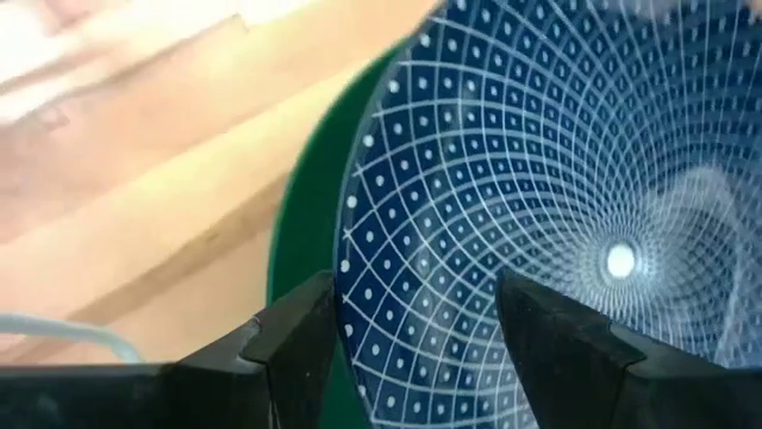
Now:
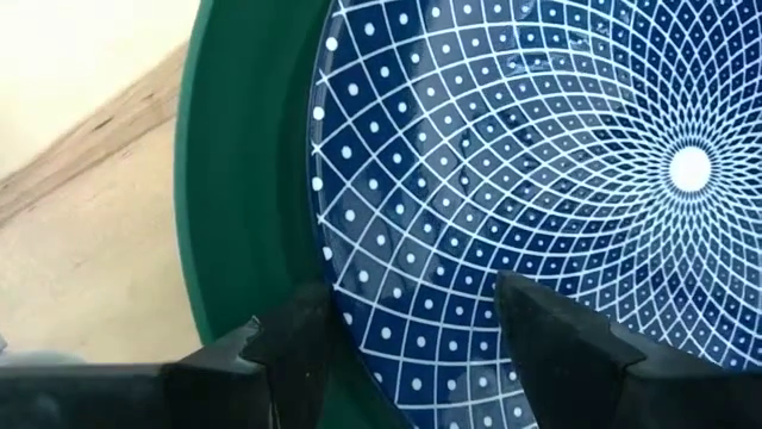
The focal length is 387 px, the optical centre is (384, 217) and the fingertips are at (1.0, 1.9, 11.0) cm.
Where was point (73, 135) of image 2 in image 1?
[193, 244]
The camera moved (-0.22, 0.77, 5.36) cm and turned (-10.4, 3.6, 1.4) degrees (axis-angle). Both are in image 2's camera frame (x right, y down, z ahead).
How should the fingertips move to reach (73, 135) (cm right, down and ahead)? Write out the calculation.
Match in image 1: (193, 244)
Lens distortion: small
With the camera's turn undone = (193, 244) rotated by (10.4, -3.6, -1.4) degrees = (161, 178)
Shift in x = 161 − 73 = 88 px
Pixels from centre = 161 − 384 = -223 px
Depth = (focal length × move right − pixels from centre × move ahead) ÷ shift = (387 × (-0.22) − (-223) × 5.36) ÷ 88 = (-85.14 − (-1195.28)) ÷ 88 = 1110.14 ÷ 88 = 12.6 cm
Right of the camera ≈ -10.3 cm
Down from the camera ≈ -2.7 cm
Offset = (right, down, depth) − fingertips = (-10.3, -2.7, 12.6) − (1.0, 1.9, 11.0) = (-11.3, -4.6, 1.6) cm
Is that point where the fingertips would close? no
